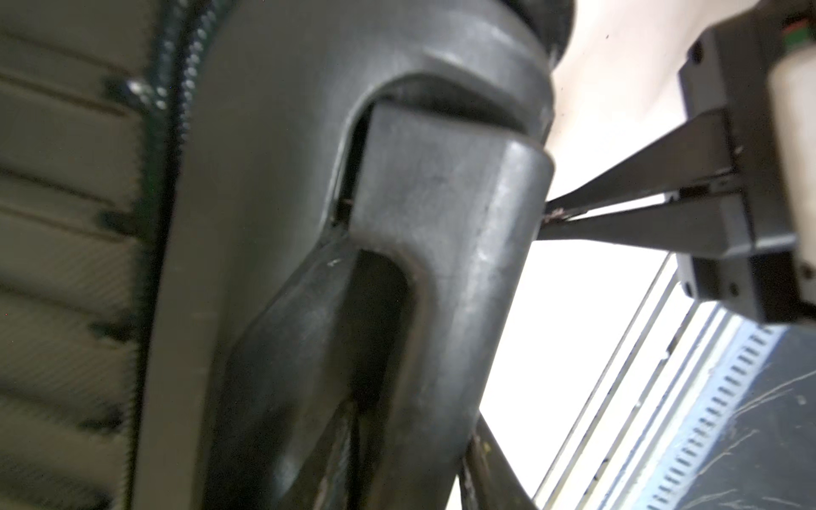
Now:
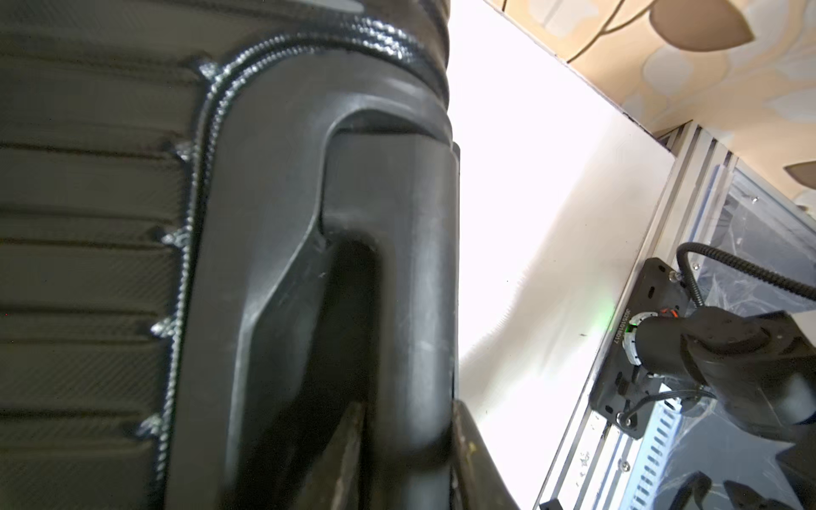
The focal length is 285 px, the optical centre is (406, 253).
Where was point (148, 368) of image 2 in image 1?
moved
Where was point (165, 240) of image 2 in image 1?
moved
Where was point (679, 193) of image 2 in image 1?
out of view
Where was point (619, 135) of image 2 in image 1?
out of view
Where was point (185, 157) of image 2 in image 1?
moved
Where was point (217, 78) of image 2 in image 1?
out of view
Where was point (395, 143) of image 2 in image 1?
moved
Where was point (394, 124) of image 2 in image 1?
moved
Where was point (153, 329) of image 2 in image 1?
moved
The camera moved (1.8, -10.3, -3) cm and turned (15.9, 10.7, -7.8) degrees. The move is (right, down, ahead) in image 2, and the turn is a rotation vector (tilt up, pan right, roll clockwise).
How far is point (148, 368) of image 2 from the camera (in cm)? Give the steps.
Match in image 1: it moved, so can't triangulate
Depth by eye: about 6.1 cm
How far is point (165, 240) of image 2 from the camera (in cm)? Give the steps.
Match in image 1: it moved, so can't triangulate
Depth by eye: about 6.3 cm
